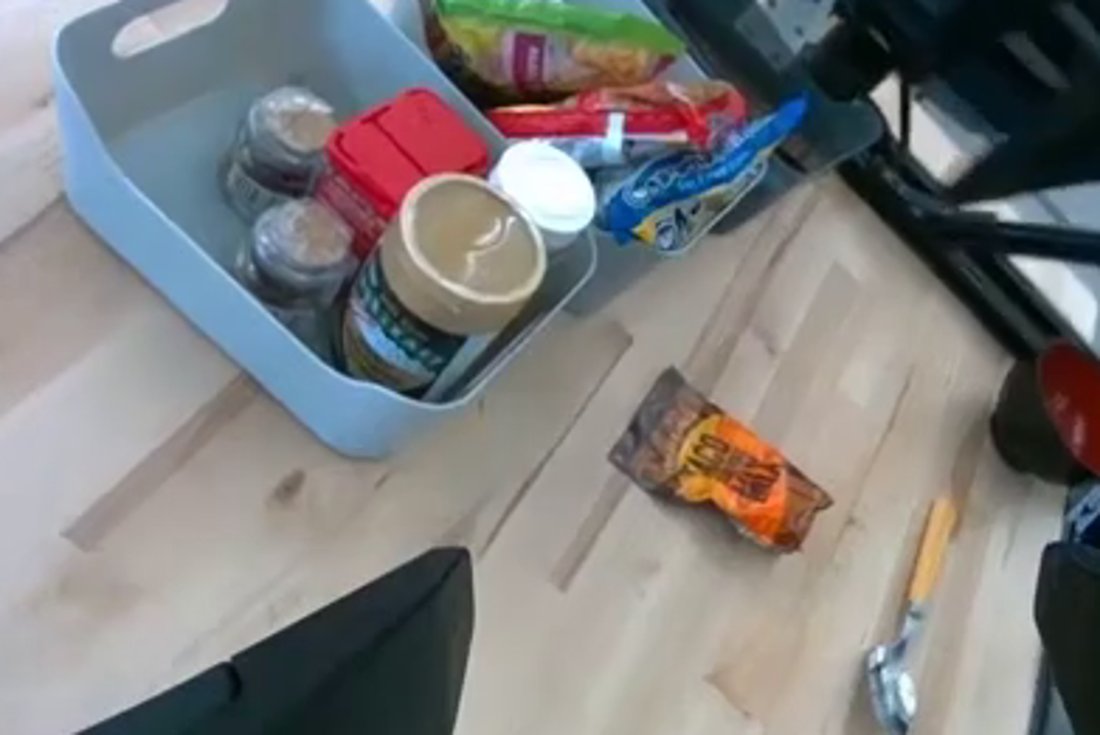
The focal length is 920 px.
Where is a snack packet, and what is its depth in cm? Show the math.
Location: (687, 451)
Opposite edges: (638, 412), (801, 541)
Apparent span = √((801 − 638)² + (541 − 412)²) = 208 px
True span ≈ 11.4 cm
Depth = focal length × true span / apparent span = 920 × 11.4 / 208 = 50.4 cm
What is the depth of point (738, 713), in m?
0.469
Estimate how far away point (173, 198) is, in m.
0.394
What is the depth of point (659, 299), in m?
0.551
